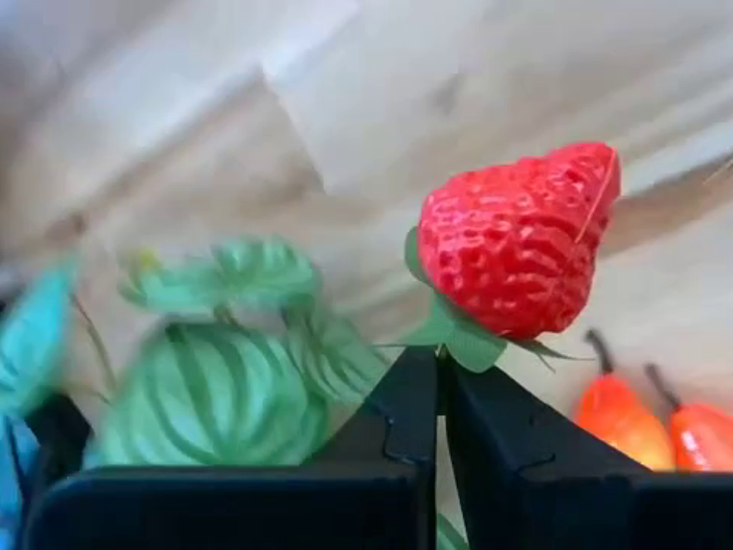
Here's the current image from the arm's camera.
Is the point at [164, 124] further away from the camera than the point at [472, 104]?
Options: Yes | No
Yes

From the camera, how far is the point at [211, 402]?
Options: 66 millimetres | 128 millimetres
128 millimetres

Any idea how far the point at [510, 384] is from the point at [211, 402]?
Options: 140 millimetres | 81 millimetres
81 millimetres

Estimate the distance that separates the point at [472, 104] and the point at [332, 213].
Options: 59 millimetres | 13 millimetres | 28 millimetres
59 millimetres

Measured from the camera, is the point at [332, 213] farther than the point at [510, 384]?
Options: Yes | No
Yes

